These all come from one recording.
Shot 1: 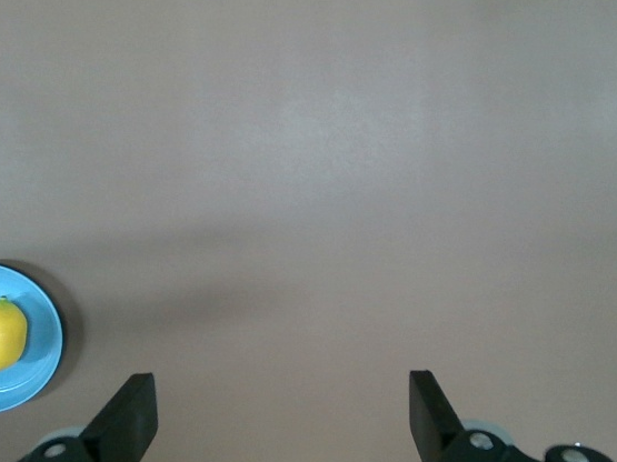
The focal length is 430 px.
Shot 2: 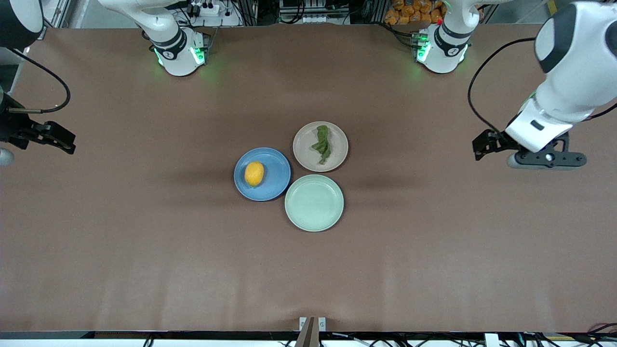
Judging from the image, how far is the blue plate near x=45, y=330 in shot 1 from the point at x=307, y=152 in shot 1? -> Straight-line distance, the blue plate near x=45, y=330 in shot 1 to the point at x=307, y=152 in shot 1: 421 millimetres.
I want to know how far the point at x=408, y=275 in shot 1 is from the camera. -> The camera sees the point at x=408, y=275 in shot 1 at a depth of 621 millimetres.
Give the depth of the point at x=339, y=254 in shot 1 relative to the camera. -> Looking through the camera, the point at x=339, y=254 in shot 1 is about 607 millimetres away.
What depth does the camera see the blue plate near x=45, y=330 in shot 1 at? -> The depth of the blue plate near x=45, y=330 in shot 1 is 573 millimetres.
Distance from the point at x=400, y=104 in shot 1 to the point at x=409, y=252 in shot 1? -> Straight-line distance, the point at x=409, y=252 in shot 1 to the point at x=400, y=104 in shot 1: 208 millimetres.
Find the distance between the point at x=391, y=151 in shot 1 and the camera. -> Relative to the camera, the point at x=391, y=151 in shot 1 sits at a depth of 596 millimetres.
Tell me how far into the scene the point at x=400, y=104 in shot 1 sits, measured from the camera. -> The distance from the camera to the point at x=400, y=104 in shot 1 is 589 millimetres.
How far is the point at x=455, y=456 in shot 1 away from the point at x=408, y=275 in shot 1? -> The point at x=408, y=275 in shot 1 lies at a distance from the point at x=455, y=456 in shot 1 of about 532 millimetres.
